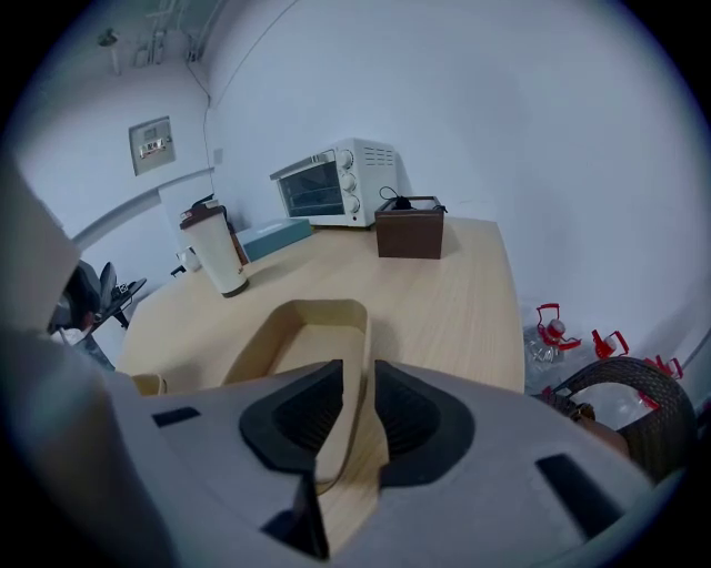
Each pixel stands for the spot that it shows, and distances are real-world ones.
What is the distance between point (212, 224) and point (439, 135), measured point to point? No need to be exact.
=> about 685 millimeters
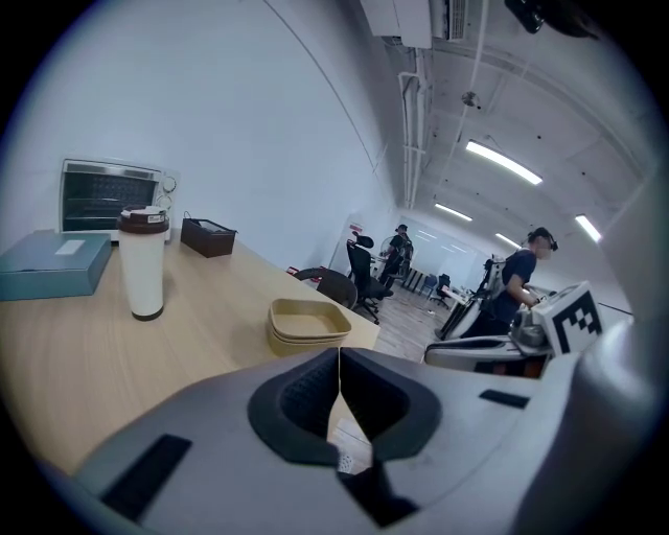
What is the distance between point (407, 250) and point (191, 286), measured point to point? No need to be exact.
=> about 3186 millimeters
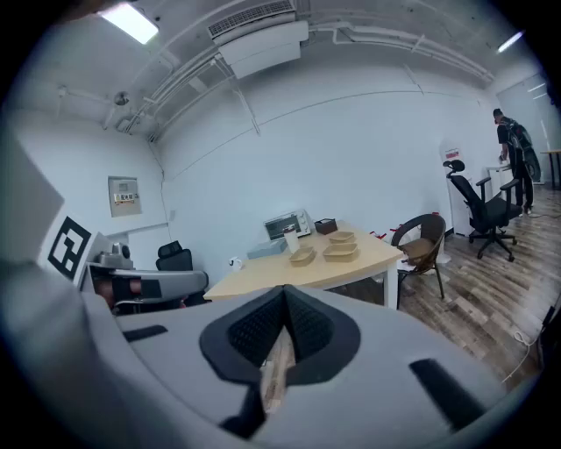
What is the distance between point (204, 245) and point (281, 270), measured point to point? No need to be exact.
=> about 1553 millimeters
